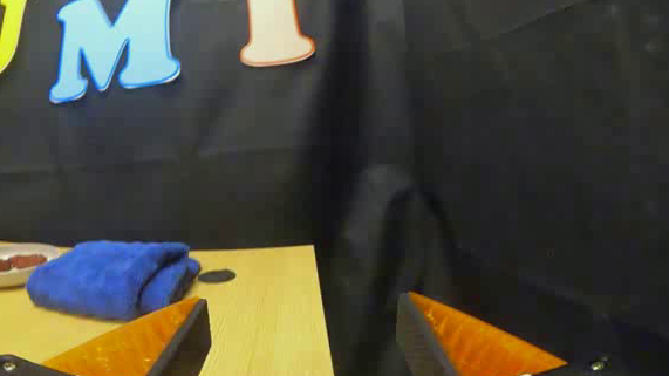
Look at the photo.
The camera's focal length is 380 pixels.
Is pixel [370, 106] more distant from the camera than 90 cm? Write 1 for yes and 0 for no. 0
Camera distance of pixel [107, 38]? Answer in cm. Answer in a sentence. The distance between the lens and pixel [107, 38] is 55.1 cm.
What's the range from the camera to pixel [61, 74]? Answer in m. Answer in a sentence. From where the picture was taken, pixel [61, 74] is about 0.545 m away.
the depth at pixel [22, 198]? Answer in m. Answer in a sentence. Seen from the camera, pixel [22, 198] lies at a depth of 0.558 m.
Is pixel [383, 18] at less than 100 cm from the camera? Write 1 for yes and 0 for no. 1
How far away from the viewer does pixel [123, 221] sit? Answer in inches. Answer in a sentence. Along the camera's viewing axis, pixel [123, 221] is 23.5 in out.
